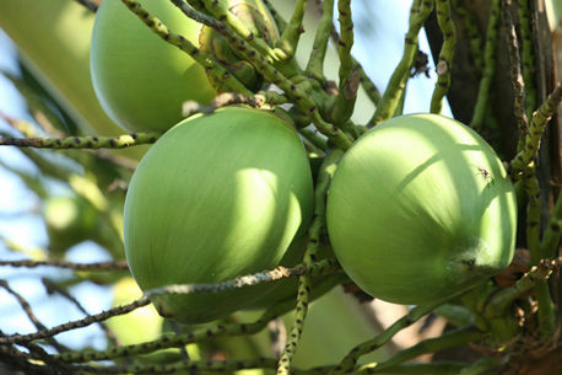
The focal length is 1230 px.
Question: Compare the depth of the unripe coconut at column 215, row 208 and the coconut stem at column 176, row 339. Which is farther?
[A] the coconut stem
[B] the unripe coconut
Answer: A

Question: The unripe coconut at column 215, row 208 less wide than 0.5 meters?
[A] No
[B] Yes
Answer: B

